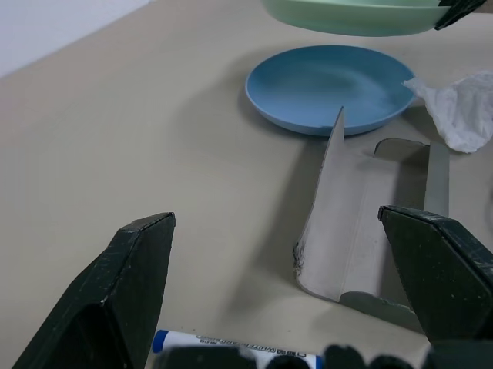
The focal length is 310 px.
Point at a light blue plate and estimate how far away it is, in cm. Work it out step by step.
Pixel: (375, 95)
Opposite edges: (246, 90), (410, 90)
Span in pixels = 410 - 246 = 164 px
Actual span ≈ 17.0 cm
Distance = focal length * actual span / span in pixels = 310 * 17.0 / 164 = 32.1 cm
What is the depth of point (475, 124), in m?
0.29
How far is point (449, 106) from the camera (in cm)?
29.6
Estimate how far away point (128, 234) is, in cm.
7.6
